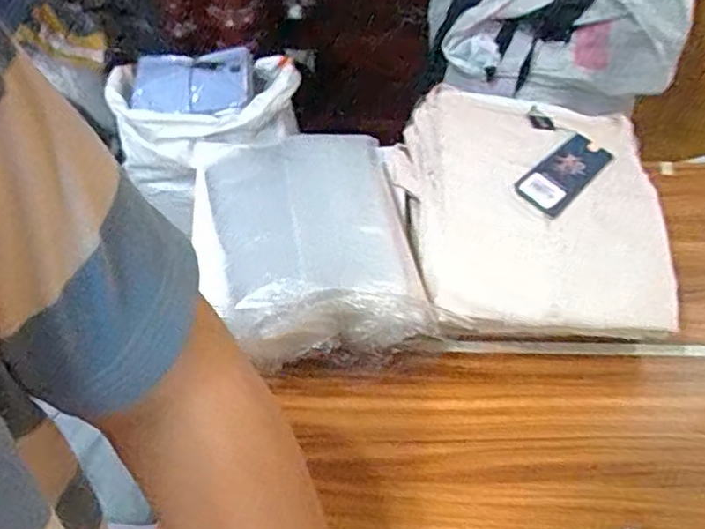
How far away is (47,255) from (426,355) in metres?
0.411

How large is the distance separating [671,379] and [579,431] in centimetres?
10.5

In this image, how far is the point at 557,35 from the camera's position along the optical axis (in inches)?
54.28

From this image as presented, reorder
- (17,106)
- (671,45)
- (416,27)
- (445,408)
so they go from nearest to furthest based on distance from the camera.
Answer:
1. (17,106)
2. (445,408)
3. (671,45)
4. (416,27)

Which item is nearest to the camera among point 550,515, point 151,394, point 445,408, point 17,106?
point 17,106

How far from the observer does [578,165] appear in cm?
62.2

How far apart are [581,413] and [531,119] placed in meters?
0.291

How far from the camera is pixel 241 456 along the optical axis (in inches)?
11.88

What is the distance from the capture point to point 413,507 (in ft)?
1.616

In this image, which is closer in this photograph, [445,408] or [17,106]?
[17,106]

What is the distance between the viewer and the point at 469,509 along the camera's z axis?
1.619 feet

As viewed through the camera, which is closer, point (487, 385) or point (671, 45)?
point (487, 385)

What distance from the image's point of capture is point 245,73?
141.7 centimetres

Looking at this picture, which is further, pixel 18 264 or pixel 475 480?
pixel 475 480

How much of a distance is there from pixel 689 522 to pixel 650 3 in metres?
1.152

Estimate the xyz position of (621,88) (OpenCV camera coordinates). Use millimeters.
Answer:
(561, -366, 1371)

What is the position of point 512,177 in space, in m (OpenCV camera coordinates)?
(0.150, -0.081, 0.608)

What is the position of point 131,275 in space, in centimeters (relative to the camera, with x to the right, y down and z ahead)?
(-9.7, 0.5, 27.0)

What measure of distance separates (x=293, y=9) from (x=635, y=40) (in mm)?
1255

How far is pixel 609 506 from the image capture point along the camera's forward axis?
0.497 meters

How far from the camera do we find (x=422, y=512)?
49.0 cm

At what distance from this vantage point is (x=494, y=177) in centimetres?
61.1

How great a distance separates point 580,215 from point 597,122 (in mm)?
155
